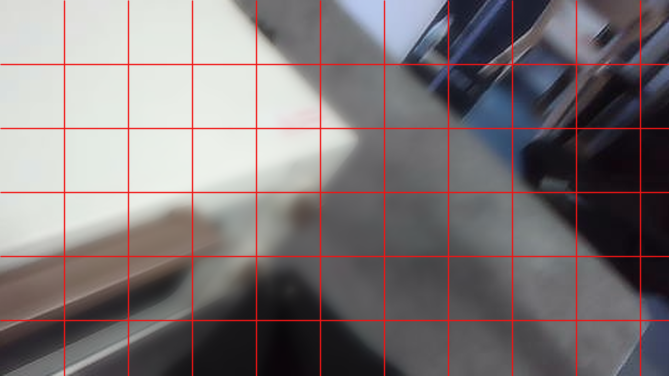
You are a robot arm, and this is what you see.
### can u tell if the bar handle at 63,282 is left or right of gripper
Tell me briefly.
Confirmed: left.

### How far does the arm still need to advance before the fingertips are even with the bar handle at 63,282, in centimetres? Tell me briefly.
Estimated 12.1cm.

